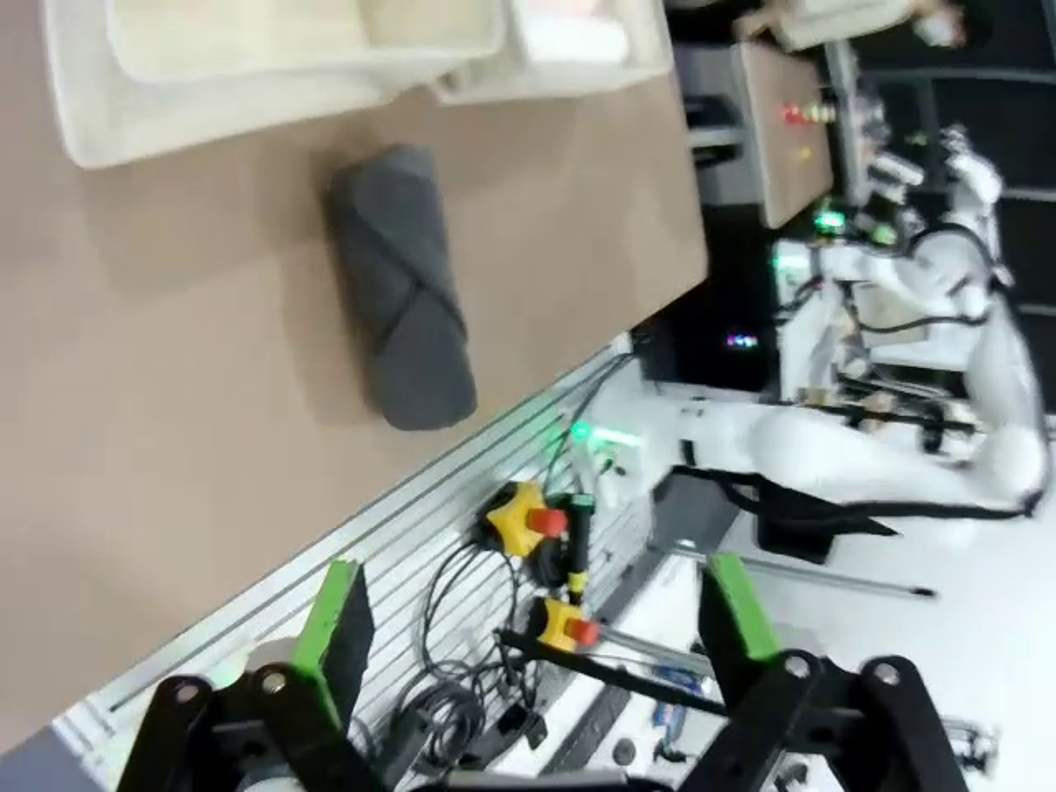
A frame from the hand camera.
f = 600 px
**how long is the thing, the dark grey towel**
202 millimetres.

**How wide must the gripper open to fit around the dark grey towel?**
77 millimetres.

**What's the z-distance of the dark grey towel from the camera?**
388 millimetres.

